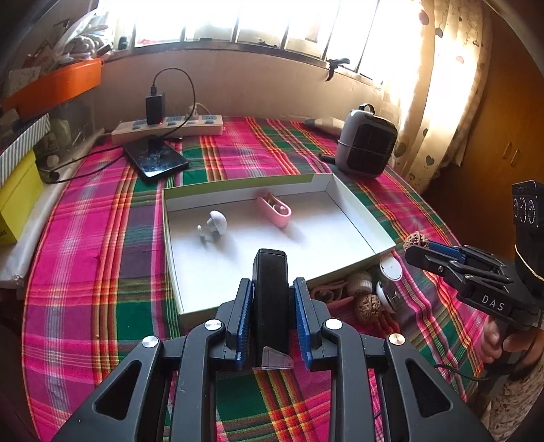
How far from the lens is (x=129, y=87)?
13.84 inches

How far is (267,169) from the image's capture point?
1.104 feet

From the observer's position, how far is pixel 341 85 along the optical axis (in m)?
0.54

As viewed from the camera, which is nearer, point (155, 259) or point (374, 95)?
point (155, 259)

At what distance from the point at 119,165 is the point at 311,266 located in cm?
34.7

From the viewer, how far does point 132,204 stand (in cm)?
22.8

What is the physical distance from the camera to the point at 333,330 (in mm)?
73

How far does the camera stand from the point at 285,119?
59.1 centimetres

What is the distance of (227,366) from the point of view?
0.06 metres

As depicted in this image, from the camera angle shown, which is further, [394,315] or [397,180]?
[397,180]

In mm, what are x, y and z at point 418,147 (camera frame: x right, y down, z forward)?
(662, -379, 725)

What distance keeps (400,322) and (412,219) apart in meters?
0.23

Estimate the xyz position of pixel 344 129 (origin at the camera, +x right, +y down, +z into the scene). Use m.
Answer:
(0.135, -0.190, 0.341)

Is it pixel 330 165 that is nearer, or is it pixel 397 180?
pixel 330 165

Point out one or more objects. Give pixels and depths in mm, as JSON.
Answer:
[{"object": "black bar", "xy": [270, 292], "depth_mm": 105}, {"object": "shallow white box", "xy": [360, 218], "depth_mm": 266}, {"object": "pink case", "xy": [275, 211], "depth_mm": 241}, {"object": "white knob", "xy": [216, 223], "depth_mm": 206}]

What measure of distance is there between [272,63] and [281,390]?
2.201 ft

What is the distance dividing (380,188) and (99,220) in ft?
1.60

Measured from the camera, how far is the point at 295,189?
0.29 metres
